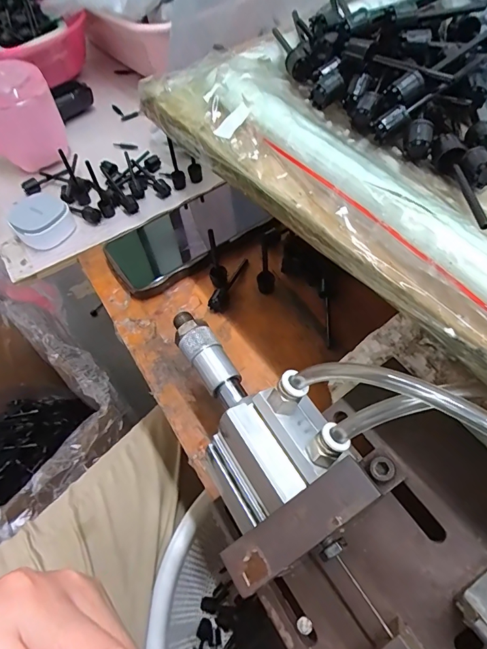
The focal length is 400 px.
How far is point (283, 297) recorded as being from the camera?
0.35m

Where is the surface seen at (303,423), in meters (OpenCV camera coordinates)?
(0.030, 0.050, 0.201)

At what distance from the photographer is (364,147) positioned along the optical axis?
219 mm

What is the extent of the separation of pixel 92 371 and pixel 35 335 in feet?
0.44

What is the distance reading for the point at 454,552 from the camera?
0.20 metres

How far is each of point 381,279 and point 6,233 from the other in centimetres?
39.1

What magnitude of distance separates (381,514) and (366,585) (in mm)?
35

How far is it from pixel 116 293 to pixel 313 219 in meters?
0.23

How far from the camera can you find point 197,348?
24.9 cm

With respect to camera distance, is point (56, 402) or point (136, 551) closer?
point (136, 551)

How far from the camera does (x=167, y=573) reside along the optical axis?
1.312 ft

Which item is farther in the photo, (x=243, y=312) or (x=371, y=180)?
(x=243, y=312)

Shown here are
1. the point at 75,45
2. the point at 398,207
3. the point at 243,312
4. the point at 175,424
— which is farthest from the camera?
the point at 75,45

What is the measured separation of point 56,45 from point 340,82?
0.45 meters

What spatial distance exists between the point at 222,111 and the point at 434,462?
241mm

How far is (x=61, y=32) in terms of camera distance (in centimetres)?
52.0

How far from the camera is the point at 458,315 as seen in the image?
6.36 inches

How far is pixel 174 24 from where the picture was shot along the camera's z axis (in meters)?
0.46

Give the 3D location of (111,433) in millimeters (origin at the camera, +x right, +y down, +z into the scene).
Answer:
(-196, 162, 596)

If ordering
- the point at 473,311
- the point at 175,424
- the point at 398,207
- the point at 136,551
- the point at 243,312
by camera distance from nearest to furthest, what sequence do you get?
the point at 473,311 → the point at 398,207 → the point at 175,424 → the point at 243,312 → the point at 136,551

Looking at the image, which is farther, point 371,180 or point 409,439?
point 409,439

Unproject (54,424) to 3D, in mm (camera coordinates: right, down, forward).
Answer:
(-389, 207, 828)

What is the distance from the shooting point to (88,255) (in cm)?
40.2
